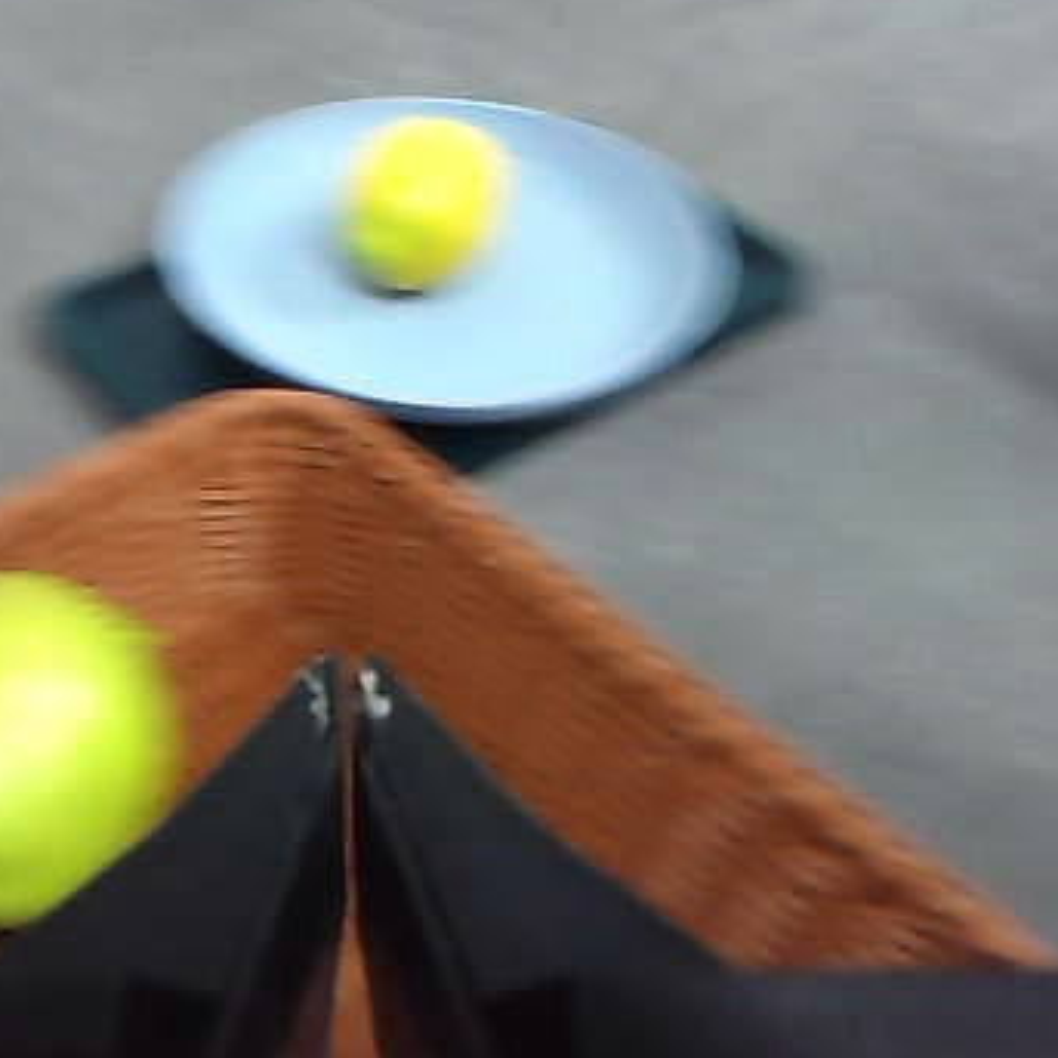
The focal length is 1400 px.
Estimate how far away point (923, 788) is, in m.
0.38
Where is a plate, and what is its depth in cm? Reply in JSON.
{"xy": [609, 276], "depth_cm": 54.5}
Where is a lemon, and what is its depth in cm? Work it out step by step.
Location: (430, 177)
Edges: (409, 292), (441, 119)
Size in the image = sqrt((441 - 409)^2 + (292 - 119)^2) = 176 px
Real size: about 6.5 cm
Distance from the camera = focal length * real size / size in the image = 1400 * 6.5 / 176 = 51.7 cm
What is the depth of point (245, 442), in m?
0.40
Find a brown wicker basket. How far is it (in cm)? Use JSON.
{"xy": [272, 529], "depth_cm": 41.4}
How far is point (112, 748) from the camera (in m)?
0.31
